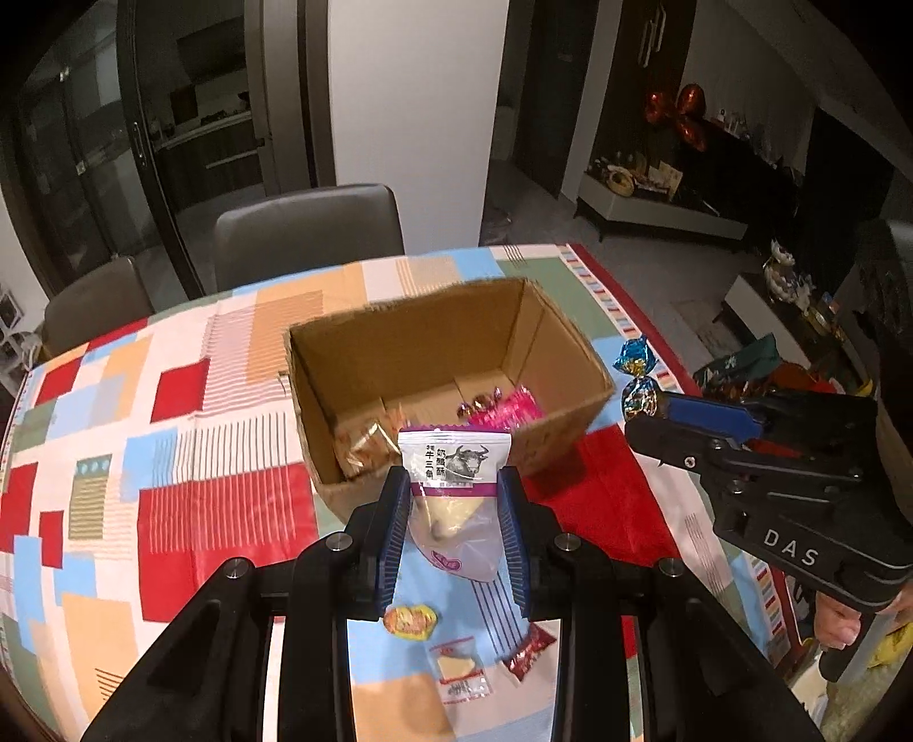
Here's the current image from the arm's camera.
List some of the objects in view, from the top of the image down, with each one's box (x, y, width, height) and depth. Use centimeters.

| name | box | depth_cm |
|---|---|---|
| dark gray chair | [215, 184, 189, 107] | 55.2 |
| cardboard box | [285, 279, 328, 243] | 36.2 |
| pink candy packet | [467, 385, 77, 46] | 37.5 |
| clear snack packet | [334, 409, 75, 70] | 32.5 |
| clear snack packet | [398, 426, 113, 156] | 11.6 |
| yellow candy packet | [383, 605, 55, 36] | 26.0 |
| red wrapped candy | [502, 623, 54, 59] | 25.1 |
| clear snack packet | [429, 637, 63, 67] | 23.8 |

